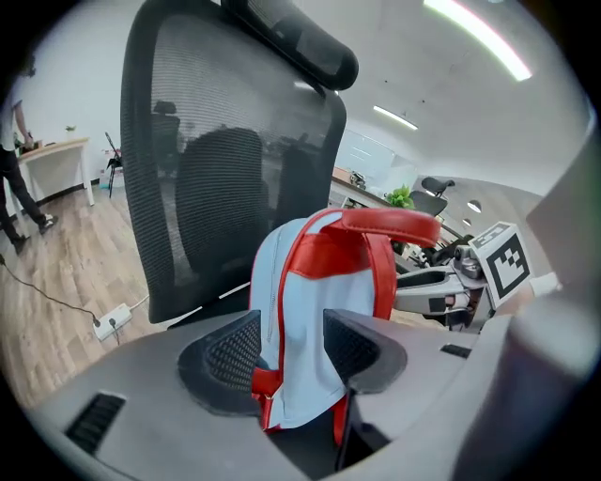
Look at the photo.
* **the spot at pixel column 394, row 123 z distance from camera (meters):** 3.3
* **the spot at pixel column 409, row 202 z-depth (meters):** 0.7
* **the spot at pixel column 415, row 173 farther than the spot at pixel column 408, row 131 by (meters):** 0.6
* **lens-to-spot at pixel column 423, row 174 distance (meters):** 3.8
* **line length the spot at pixel column 408, row 131 to the spot at pixel column 423, row 174 (meters):** 1.5
* **nearest to cam (the spot at pixel column 392, row 146|the spot at pixel column 326, row 130):** spot at pixel column 326, row 130
